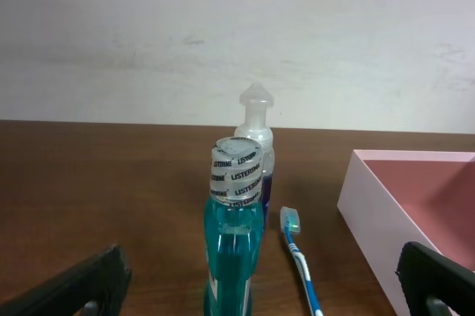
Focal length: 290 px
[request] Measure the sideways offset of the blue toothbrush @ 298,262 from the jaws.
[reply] right: 3.5cm
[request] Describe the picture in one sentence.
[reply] A teal Listerine bottle stands on a dark brown surface in front of a clear bottle with dark liquid, with a blue and white toothbrush and a white box with a pink inside to the right.
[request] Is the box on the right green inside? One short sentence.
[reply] No, the inside of the box is pink.
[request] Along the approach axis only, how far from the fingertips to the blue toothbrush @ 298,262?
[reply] 15.7cm
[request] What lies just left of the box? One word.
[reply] Toothbrush
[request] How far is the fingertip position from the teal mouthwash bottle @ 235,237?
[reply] 7.2cm
